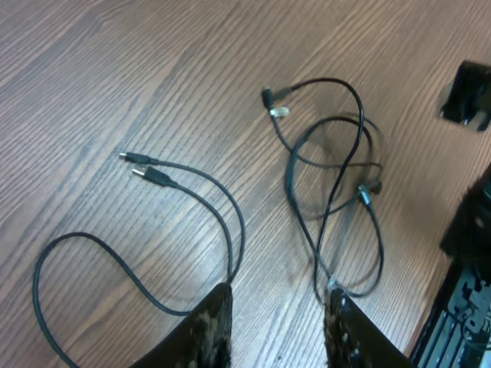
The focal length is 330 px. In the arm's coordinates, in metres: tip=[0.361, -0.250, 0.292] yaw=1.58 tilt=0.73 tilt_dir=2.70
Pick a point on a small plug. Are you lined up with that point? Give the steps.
Small plug: pixel (151, 174)
Spot straight below the gripper: (185, 260)
Gap right in the image ~ -0.042 m
Gap up in the image ~ 0.093 m
Image right, in the arm's axes = (cos(yaw), sin(yaw)) = (cos(1.58), sin(1.58)) = (-0.009, 1.000)
Image up, in the arm's axes = (-sin(yaw), cos(yaw)) = (-1.000, -0.009)
Move = gap right * image right + gap up * image up = -0.042 * (-0.009, 1.000) + 0.093 * (-1.000, -0.009) = (-0.093, -0.043) m
Goal = tip + move = (0.361, -0.250) + (-0.093, -0.043) = (0.268, -0.293) m
Length of the move = sqrt((-0.093)**2 + (-0.043)**2) = 0.102 m
Lined up (within 0.02 m)? 0.102 >= 0.02, so no
